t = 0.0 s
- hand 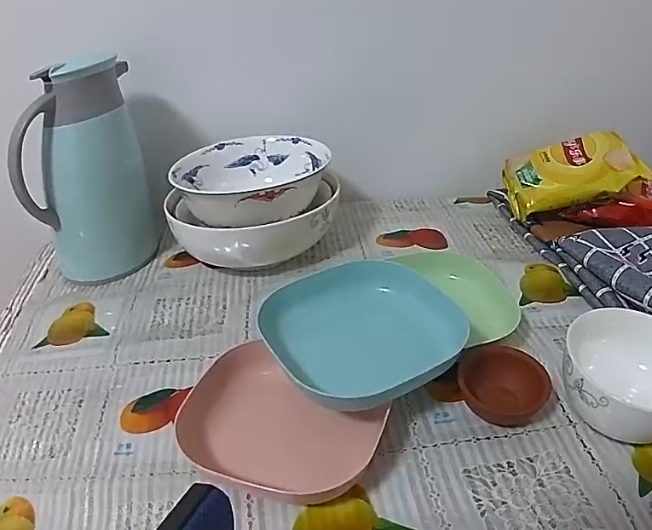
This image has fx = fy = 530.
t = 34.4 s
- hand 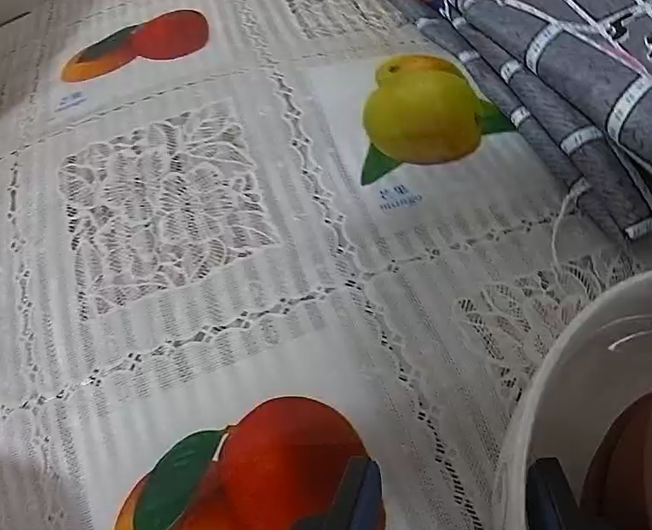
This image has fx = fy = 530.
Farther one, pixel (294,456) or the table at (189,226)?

That would be the table at (189,226).

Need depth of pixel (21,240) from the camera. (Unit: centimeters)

19.1 cm.

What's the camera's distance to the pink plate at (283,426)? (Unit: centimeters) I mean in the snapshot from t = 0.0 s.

The pink plate at (283,426) sits about 36.4 cm away.

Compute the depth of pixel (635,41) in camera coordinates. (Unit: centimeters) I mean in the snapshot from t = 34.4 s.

It's roughly 20.0 cm from the lens.

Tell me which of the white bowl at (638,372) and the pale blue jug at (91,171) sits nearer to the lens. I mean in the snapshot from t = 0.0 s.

That would be the white bowl.

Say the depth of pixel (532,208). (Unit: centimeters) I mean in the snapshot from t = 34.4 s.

Estimated at 19.5 cm.

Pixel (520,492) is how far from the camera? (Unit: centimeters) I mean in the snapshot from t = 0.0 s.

Its depth is about 30.5 cm.

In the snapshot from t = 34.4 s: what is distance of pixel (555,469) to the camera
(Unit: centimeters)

Depth: 8.9 cm.

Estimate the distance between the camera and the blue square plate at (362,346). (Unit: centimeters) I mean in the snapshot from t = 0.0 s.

Roughly 39.4 cm from the viewpoint.

